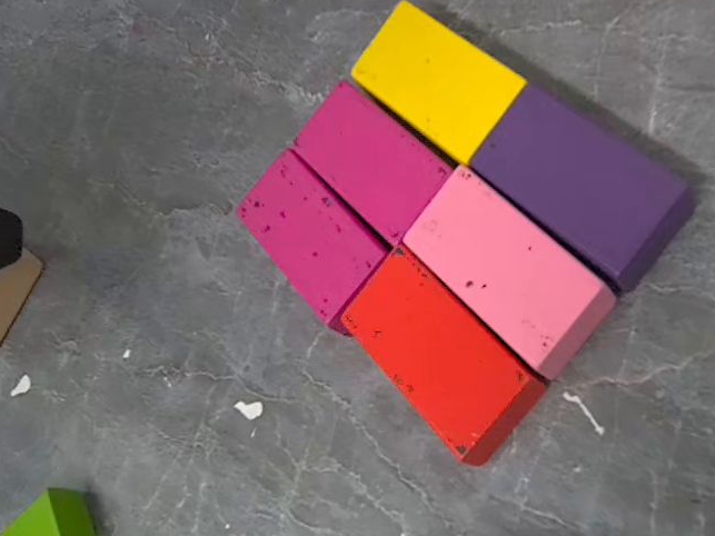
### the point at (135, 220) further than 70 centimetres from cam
No

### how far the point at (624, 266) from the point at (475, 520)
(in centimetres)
7.8 centimetres

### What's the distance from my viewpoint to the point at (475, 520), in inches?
8.0 inches

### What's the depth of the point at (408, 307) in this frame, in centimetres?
22.0 centimetres

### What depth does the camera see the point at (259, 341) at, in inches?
10.5 inches

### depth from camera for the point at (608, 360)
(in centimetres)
19.7 centimetres

